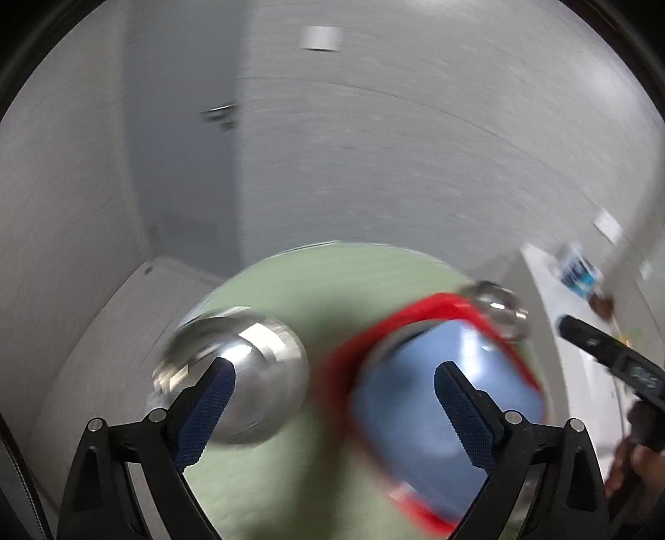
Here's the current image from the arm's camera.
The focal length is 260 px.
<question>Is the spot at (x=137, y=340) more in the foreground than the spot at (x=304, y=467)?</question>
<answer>No</answer>
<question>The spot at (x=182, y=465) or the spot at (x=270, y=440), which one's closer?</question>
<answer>The spot at (x=182, y=465)</answer>
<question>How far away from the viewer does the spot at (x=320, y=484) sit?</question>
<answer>8.7 inches</answer>
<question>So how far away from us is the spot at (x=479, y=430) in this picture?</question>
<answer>2.7 inches</answer>
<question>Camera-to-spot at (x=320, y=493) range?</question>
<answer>8.4 inches</answer>
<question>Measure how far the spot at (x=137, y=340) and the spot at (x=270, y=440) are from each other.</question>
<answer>53.8 inches</answer>
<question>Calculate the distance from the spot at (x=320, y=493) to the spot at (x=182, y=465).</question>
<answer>9.1 inches</answer>
